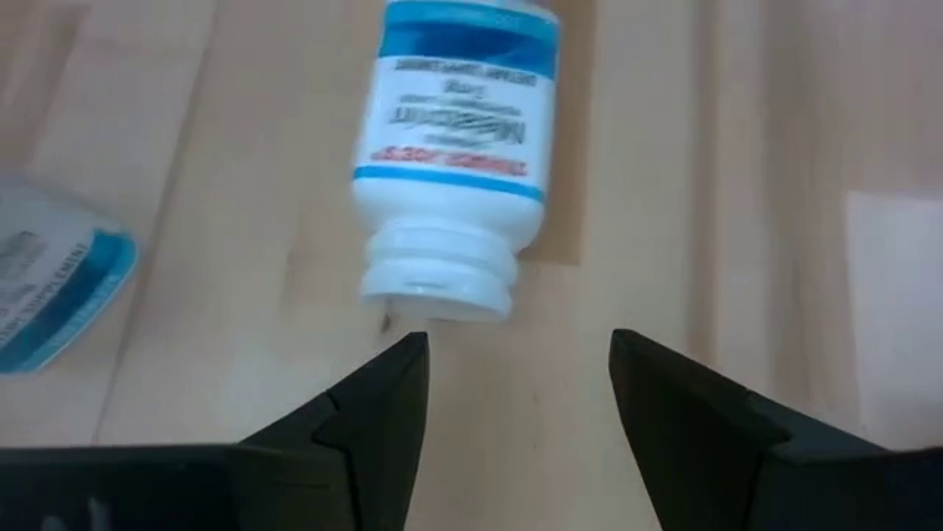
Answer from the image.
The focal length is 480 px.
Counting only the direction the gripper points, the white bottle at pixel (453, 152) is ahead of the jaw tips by 19 mm.
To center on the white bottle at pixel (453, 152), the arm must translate left.
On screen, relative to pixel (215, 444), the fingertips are higher.
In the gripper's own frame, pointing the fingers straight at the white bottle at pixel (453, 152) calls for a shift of 16 mm to the left and 43 mm up.
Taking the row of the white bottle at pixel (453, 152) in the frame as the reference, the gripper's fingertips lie below it.
